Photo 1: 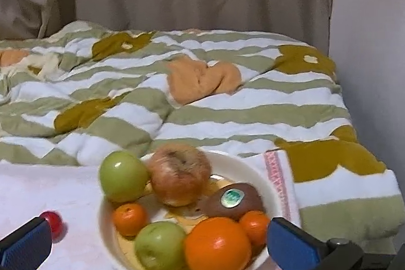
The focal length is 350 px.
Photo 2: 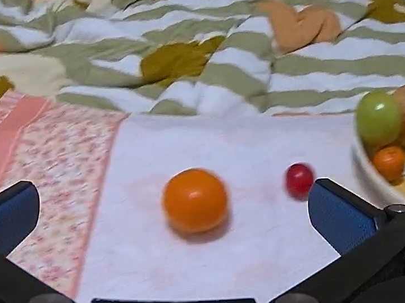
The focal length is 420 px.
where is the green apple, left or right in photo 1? Left
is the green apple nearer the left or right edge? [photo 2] Right
